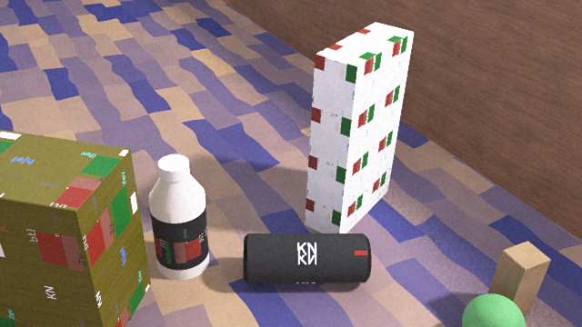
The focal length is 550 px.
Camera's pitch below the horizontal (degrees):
34°
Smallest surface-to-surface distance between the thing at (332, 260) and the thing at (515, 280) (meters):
0.123 metres
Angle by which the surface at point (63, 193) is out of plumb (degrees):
90°
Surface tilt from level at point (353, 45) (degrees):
0°
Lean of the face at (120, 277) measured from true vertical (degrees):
0°
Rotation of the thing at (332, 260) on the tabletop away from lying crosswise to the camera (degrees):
2°
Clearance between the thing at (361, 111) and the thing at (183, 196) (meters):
0.126 metres
